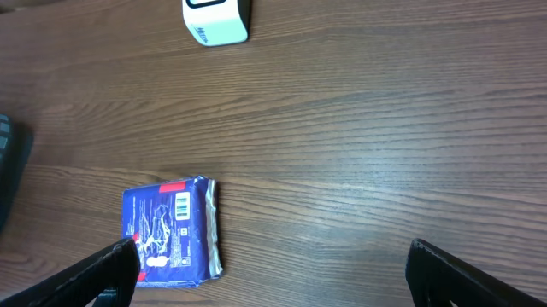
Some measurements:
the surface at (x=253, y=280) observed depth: 13.7 in
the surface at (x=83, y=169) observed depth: 19.2 in
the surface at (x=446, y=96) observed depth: 12.8 in
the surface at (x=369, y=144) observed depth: 13.4 in
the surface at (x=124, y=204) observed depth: 14.6 in
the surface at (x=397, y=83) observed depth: 13.7 in
